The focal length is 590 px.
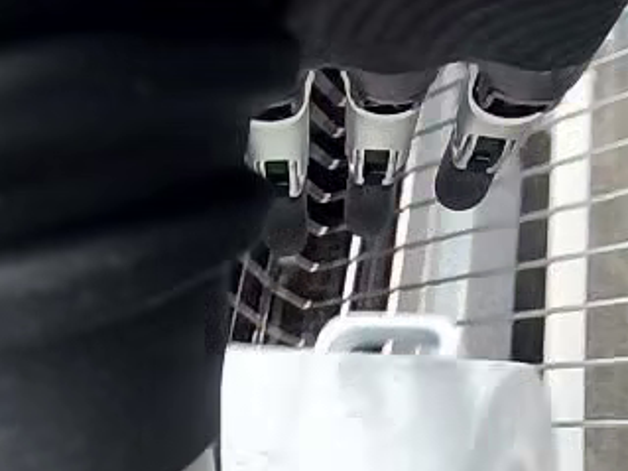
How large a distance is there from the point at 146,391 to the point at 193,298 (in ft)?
0.035

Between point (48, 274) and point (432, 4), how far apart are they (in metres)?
0.057

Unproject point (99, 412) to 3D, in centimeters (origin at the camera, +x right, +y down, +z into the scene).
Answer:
(-2.1, 1.7, 5.5)

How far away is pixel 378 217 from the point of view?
200 millimetres

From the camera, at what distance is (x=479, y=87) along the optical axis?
0.145 meters

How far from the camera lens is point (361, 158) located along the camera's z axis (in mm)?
174

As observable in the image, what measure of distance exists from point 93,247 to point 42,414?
0.018m

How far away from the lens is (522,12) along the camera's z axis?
0.086m

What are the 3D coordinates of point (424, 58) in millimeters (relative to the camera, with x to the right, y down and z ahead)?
(15, -24, 91)

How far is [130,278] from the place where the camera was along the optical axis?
0.052 meters

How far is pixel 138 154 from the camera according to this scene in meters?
0.053

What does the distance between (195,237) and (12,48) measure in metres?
0.021

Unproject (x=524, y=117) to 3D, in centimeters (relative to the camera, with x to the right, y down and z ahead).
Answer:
(4.7, -2.5, 14.7)

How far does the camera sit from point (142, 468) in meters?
0.059

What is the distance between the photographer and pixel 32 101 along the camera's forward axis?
4.7 cm

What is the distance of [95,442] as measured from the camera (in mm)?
56
